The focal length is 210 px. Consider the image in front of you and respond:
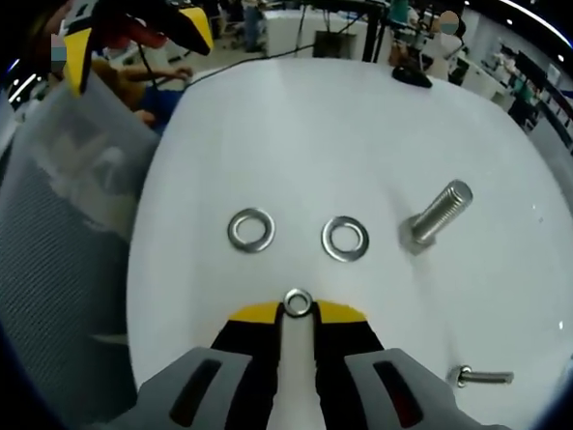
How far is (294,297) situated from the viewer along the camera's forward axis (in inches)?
4.93

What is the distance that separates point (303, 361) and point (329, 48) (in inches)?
92.48

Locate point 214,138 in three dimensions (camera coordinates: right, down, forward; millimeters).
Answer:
(-81, -85, 207)

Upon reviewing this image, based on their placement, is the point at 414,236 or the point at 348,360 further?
the point at 414,236

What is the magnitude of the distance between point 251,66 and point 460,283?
0.470 meters

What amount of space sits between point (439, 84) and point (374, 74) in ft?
0.784

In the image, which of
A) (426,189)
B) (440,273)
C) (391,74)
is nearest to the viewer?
(440,273)

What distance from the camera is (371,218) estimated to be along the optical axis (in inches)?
6.02

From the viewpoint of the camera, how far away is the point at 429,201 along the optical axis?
0.161 m

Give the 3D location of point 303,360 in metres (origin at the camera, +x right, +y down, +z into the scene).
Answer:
(0.010, 0.090, 0.103)

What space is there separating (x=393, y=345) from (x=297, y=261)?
9.2 centimetres

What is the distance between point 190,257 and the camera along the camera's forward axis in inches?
5.49

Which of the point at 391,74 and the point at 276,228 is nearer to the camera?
the point at 276,228

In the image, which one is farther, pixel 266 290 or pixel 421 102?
pixel 421 102

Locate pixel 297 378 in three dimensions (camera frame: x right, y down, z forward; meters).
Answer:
(0.006, 0.101, 0.097)

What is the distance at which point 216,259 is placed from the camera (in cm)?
13.9

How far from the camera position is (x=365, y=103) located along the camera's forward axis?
24.6 cm

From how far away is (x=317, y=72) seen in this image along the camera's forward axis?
30.4cm

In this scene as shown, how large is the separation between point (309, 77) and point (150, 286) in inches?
14.23

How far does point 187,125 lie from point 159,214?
0.135 meters

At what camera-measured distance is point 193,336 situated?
110 mm

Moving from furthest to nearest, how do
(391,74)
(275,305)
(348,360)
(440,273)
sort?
(391,74) → (440,273) → (275,305) → (348,360)

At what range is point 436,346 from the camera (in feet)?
0.317
